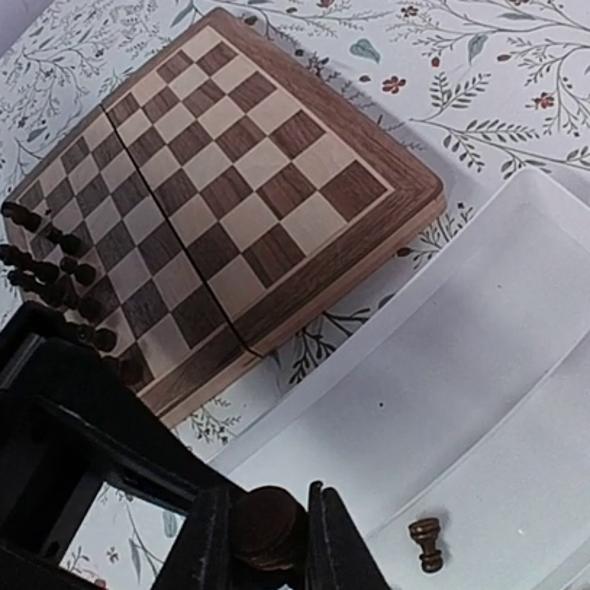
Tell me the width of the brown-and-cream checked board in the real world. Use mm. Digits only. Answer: 214
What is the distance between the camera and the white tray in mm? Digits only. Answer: 219
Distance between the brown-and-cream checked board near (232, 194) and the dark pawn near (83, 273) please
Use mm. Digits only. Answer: 122
